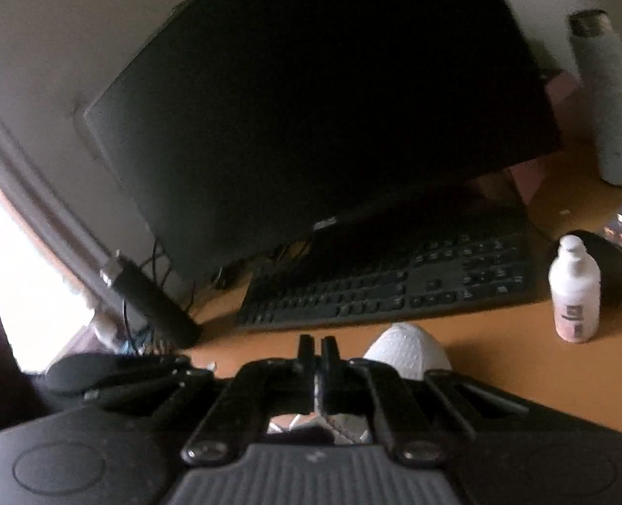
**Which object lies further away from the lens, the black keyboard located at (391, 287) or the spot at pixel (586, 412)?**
black keyboard located at (391, 287)

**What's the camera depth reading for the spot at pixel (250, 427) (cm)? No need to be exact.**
7

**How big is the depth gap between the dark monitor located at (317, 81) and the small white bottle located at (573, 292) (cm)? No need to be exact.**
11

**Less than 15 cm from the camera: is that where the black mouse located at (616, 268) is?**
no

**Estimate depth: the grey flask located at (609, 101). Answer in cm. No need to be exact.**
27

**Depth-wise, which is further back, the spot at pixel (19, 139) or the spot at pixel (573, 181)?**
spot at pixel (19, 139)

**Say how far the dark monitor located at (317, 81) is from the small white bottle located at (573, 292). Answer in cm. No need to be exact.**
30

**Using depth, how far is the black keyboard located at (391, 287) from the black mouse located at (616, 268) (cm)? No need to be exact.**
26

